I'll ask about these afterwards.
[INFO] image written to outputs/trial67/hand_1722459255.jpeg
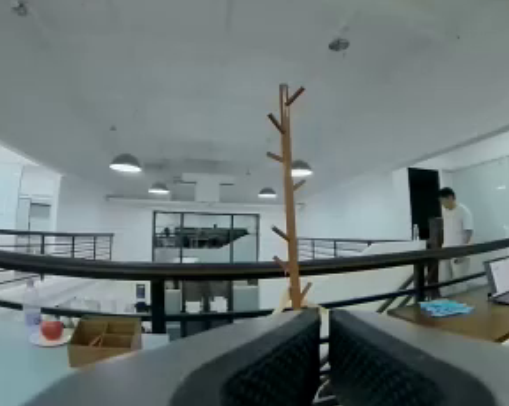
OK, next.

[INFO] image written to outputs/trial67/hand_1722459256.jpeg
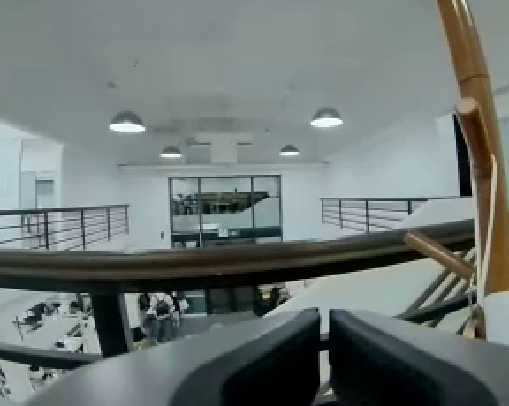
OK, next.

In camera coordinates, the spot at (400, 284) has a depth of 7.1 ft.
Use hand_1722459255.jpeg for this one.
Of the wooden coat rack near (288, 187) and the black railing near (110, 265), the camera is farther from the black railing.
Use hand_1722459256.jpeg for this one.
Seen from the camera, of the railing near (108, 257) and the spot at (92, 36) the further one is the spot at (92, 36).
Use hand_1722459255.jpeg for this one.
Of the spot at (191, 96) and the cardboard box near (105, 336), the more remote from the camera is the spot at (191, 96).
